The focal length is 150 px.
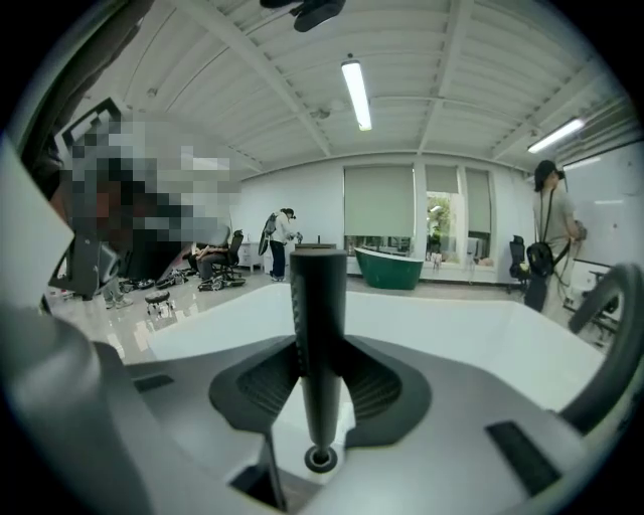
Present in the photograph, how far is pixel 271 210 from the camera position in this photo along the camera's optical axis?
388.3 cm

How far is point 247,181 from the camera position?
4.007m

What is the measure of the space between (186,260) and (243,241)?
1799mm

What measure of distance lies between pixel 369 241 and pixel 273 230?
2.065 m

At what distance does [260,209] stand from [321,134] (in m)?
2.574

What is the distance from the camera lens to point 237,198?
4.210 metres

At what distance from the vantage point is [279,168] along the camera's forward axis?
338.4cm

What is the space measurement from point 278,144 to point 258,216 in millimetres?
2046

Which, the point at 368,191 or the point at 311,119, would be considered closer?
the point at 311,119

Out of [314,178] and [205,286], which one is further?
[314,178]

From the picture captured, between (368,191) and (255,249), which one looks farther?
(255,249)

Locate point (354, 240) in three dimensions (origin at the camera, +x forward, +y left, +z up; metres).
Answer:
(3.409, -0.699, 0.444)

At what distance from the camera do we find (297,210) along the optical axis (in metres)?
3.646

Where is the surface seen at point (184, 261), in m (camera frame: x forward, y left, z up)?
(3.409, 3.936, -0.018)

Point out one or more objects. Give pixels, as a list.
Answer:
- round ring (320, 460)

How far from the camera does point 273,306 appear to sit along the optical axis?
786 millimetres

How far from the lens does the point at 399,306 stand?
2.155ft

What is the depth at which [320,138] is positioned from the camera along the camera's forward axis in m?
2.368
